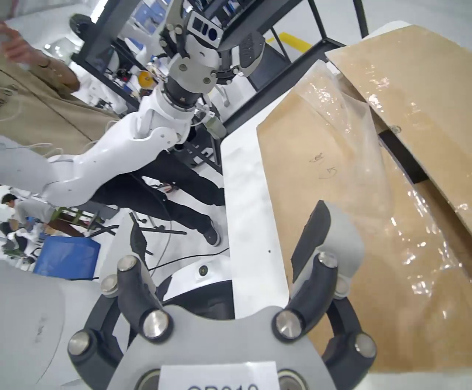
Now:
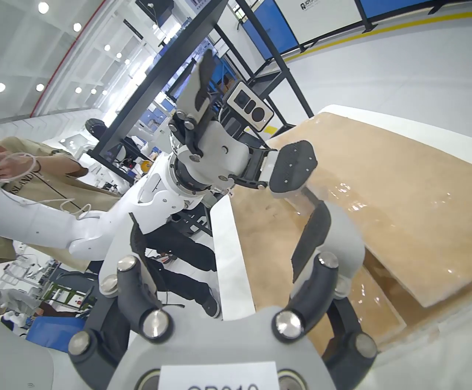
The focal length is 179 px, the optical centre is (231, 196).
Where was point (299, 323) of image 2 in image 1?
on the gripper
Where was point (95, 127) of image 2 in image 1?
[81, 25]
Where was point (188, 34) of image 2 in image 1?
out of view
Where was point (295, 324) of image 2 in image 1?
on the gripper
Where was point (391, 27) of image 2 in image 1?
out of view
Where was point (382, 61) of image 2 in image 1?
out of view
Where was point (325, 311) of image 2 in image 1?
on the gripper
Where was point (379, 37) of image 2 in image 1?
out of view
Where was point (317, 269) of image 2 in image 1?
on the gripper
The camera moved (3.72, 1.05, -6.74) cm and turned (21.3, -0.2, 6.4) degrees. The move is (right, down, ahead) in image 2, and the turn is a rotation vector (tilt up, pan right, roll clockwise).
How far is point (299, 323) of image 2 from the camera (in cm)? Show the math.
Same point in image 1: it moves with the camera, so can't triangulate
Depth ≈ 5.5 cm
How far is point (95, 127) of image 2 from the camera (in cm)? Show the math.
Same point in image 1: (81, 25)
Lens distortion: too large to triangulate
Depth ≈ 141.3 cm
